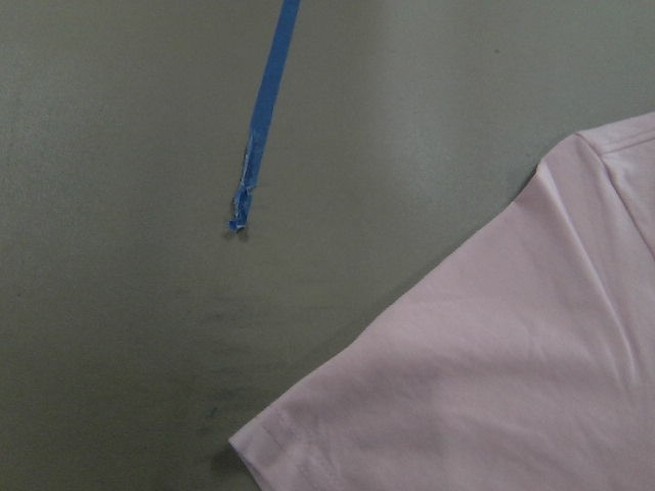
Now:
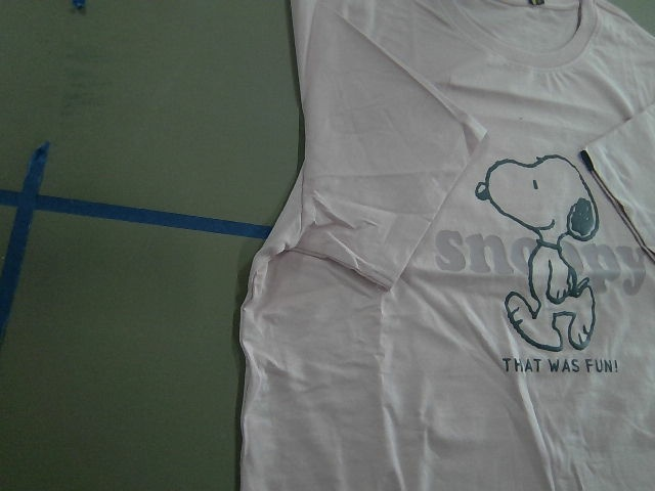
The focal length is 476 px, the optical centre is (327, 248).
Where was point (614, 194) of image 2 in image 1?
out of view
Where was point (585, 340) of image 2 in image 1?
out of view
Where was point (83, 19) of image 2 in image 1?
[243, 249]
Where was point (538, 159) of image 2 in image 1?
out of view
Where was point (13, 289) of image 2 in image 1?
out of view
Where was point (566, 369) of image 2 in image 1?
out of view
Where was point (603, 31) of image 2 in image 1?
out of view
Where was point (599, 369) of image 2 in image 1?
out of view
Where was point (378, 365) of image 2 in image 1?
out of view
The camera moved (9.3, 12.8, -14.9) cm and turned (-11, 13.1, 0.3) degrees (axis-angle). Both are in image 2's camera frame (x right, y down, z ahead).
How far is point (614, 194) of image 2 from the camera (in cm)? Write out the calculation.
Same point in image 1: out of view, so can't triangulate
Estimated depth ≈ 43.2 cm
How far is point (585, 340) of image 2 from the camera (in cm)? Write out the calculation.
Same point in image 1: out of view, so can't triangulate
Estimated depth ≈ 38.9 cm
